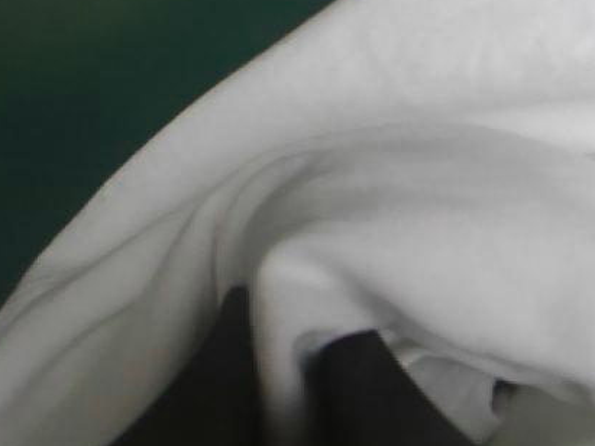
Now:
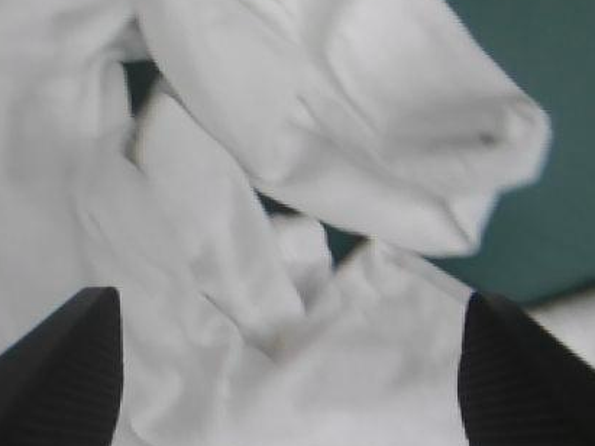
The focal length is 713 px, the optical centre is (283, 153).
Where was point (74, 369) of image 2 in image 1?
on the gripper
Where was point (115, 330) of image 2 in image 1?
on the gripper
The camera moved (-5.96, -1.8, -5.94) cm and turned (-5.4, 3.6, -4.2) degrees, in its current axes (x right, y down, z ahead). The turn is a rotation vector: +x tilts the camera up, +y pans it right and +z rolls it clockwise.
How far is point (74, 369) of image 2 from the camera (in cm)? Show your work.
Same point in image 1: it moves with the camera, so can't triangulate
Estimated depth ≈ 9.8 cm
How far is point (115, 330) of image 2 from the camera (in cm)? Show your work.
Same point in image 1: it moves with the camera, so can't triangulate
Estimated depth ≈ 11.5 cm
